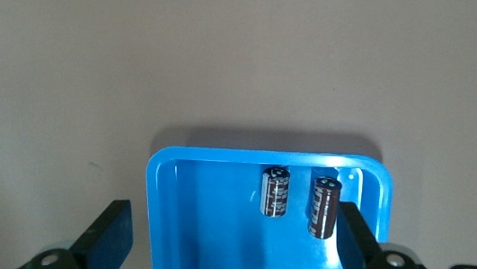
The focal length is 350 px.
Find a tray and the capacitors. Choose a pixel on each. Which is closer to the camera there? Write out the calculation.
Tray: at (182, 228), depth ≈ 42.2 cm
Capacitors: at (275, 192), depth ≈ 37.1 cm
Comparison: 37.1 < 42.2
Closer: capacitors
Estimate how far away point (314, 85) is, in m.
0.374
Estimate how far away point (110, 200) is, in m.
0.430
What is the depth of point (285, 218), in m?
0.409
